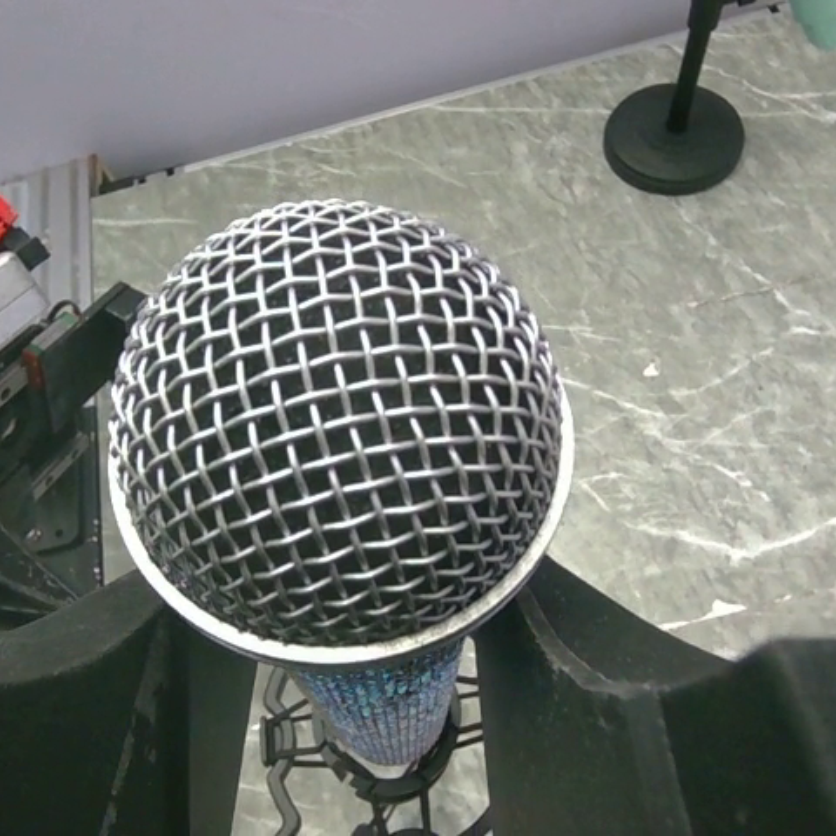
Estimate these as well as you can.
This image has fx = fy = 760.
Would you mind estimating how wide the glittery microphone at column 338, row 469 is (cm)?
5 cm

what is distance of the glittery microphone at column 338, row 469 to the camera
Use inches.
3 in

